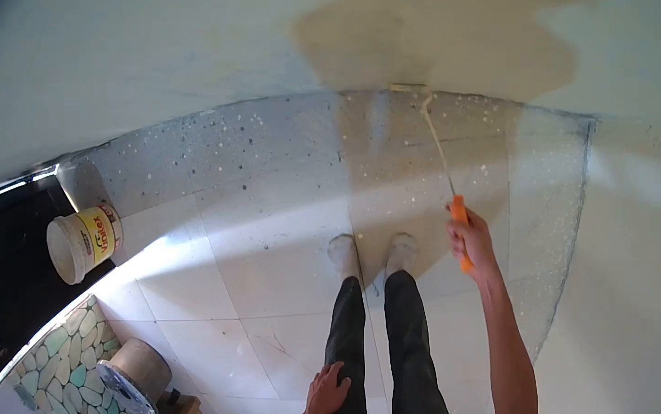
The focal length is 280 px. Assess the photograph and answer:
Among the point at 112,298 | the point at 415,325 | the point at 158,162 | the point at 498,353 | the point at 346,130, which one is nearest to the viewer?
the point at 498,353

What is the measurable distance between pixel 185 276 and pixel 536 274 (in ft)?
5.288

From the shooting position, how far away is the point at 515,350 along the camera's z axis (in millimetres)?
324

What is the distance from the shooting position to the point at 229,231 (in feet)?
3.575

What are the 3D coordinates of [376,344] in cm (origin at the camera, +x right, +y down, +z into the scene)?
(13.9, 42.3, 79.1)

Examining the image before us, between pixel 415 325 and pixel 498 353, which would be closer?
pixel 498 353

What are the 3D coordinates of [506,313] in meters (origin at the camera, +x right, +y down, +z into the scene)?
(0.280, 0.163, 0.363)

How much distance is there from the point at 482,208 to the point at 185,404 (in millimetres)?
2084

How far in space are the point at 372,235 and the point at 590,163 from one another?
0.985 metres

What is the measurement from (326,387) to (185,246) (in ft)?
3.036

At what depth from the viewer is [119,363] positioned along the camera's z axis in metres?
1.081

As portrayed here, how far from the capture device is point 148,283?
48.85 inches

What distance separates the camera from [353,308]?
854 millimetres

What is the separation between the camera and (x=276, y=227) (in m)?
1.052

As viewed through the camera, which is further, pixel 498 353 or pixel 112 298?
pixel 112 298

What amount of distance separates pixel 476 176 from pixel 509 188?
0.501ft

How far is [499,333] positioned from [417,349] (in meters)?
0.285

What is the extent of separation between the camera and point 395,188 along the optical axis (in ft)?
3.139

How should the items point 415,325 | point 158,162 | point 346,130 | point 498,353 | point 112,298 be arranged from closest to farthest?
point 498,353 < point 415,325 < point 346,130 < point 158,162 < point 112,298

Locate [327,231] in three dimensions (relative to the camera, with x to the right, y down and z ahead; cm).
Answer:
(-1.0, 8.6, 102.2)

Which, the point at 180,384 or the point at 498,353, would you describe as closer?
the point at 498,353

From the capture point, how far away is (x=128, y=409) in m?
1.121

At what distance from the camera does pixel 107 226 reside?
41.67 inches
